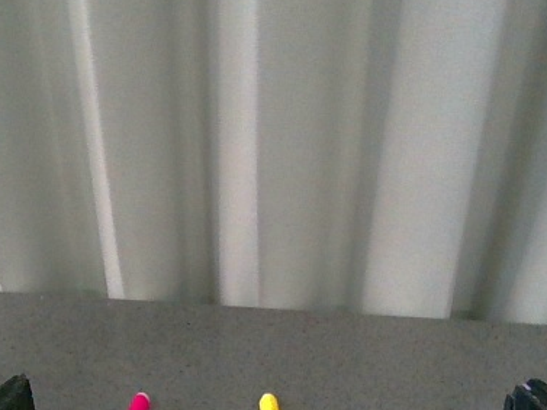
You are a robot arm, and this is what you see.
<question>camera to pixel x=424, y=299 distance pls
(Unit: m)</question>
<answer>0.645 m</answer>
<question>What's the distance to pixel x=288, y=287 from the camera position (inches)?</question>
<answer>25.7 in</answer>
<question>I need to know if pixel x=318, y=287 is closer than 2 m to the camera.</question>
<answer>yes</answer>
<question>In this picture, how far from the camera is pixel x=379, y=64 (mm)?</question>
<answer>568 mm</answer>
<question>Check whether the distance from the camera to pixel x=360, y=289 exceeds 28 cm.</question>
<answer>yes</answer>
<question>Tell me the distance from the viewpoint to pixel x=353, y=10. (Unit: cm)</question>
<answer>55.0 cm</answer>
